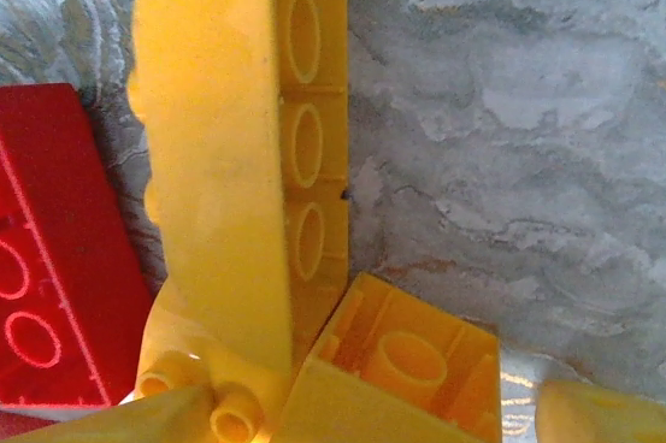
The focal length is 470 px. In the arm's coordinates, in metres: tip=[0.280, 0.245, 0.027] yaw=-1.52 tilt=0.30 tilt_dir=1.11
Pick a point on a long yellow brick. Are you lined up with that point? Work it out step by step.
Long yellow brick: at (240, 155)
Where the gripper would land: (377, 406)
Offset right in the image ~ -0.012 m
Offset up in the image ~ 0.053 m
Image right, in the arm's axes = (cos(yaw), sin(yaw)) = (cos(-1.52), sin(-1.52)) = (0.051, -0.999)
Image up, in the arm's axes = (-sin(yaw), cos(yaw)) = (0.999, 0.051)
Move = offset right * image right + offset up * image up = -0.012 * (0.051, -0.999) + 0.053 * (0.999, 0.051) = (0.052, 0.015) m
New position = tip + move = (0.280, 0.245) + (0.052, 0.015) = (0.332, 0.260) m
Distance to move = sqrt(0.052**2 + 0.015**2) = 0.054 m
Lined up (within 0.02 m)? 0.054 >= 0.02, so no
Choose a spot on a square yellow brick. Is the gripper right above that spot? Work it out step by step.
Square yellow brick: at (383, 421)
Where the gripper would land: (377, 406)
Offset right in the image ~ 0.006 m
Offset up in the image ~ 0.013 m, after correcting for the viewing angle (in raw pixels, the point is below the landing spot)
Image right, in the arm's axes = (cos(yaw), sin(yaw)) = (cos(-1.52), sin(-1.52)) = (0.051, -0.999)
Image up, in the arm's axes = (-sin(yaw), cos(yaw)) = (0.999, 0.051)
Move = offset right * image right + offset up * image up = 0.006 * (0.051, -0.999) + 0.013 * (0.999, 0.051) = (0.013, -0.005) m
New position = tip + move = (0.280, 0.245) + (0.013, -0.005) = (0.293, 0.240) m
Distance to move = sqrt(0.013**2 + (-0.005)**2) = 0.014 m
Lined up (within 0.02 m)? 0.014 < 0.02, so yes
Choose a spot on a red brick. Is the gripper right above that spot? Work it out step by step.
Red brick: at (46, 257)
Where the gripper would land: (377, 406)
Offset right in the image ~ -0.058 m
Offset up in the image ~ 0.032 m
Image right, in the arm's axes = (cos(yaw), sin(yaw)) = (cos(-1.52), sin(-1.52)) = (0.051, -0.999)
Image up, in the arm's axes = (-sin(yaw), cos(yaw)) = (0.999, 0.051)
Move = offset right * image right + offset up * image up = -0.058 * (0.051, -0.999) + 0.032 * (0.999, 0.051) = (0.029, 0.060) m
New position = tip + move = (0.280, 0.245) + (0.029, 0.060) = (0.309, 0.305) m
Distance to move = sqrt(0.029**2 + 0.060**2) = 0.067 m
Lined up (within 0.02 m)? 0.067 >= 0.02, so no
